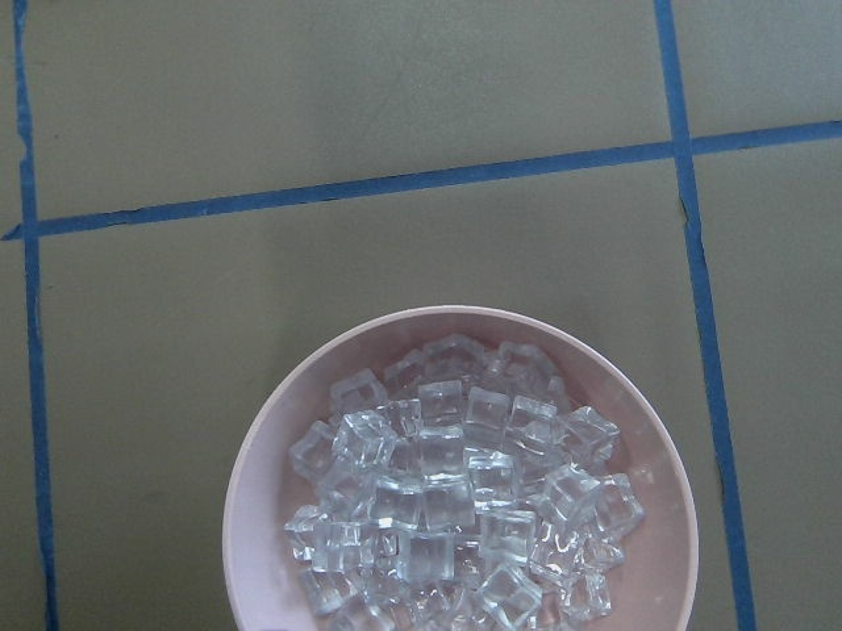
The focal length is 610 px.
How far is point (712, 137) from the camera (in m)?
0.359
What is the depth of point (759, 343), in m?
0.350
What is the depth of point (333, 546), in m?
0.307
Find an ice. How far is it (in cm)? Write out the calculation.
Location: (311, 454)
Edge pixels: (295, 471), (334, 432)
Apparent span = sqrt((334 - 295)^2 + (471 - 432)^2) = 55 px
True span: about 2.8 cm
Depth = focal length * true span / apparent span = 610 * 2.8 / 55 = 31.1 cm
